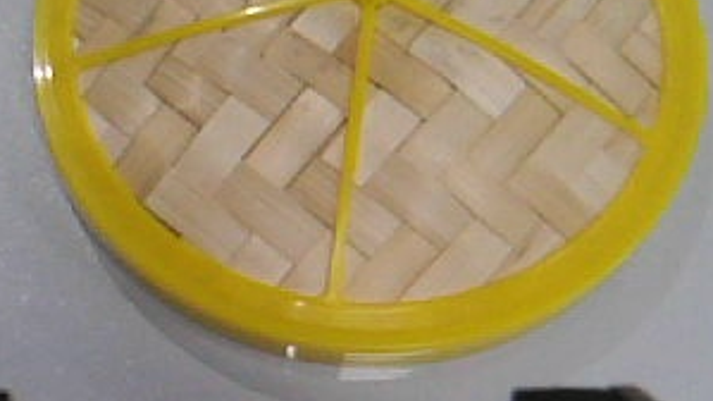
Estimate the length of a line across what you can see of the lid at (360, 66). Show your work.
Real size ≈ 21.6 cm
Opposite edges: (36, 66), (704, 66)
Size in pixels = 704 - 36 = 668 px
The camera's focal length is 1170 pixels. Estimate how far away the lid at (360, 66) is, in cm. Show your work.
Depth = focal length · real size / size in pixels = 1170 · 21.6 / 668 = 37.8 cm
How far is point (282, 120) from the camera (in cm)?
35.6
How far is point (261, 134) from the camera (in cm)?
35.5
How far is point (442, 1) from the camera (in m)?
0.368
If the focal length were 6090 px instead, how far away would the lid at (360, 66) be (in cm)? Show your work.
Depth = focal length · real size / size in pixels = 6090 · 21.6 / 668 = 196.9 cm
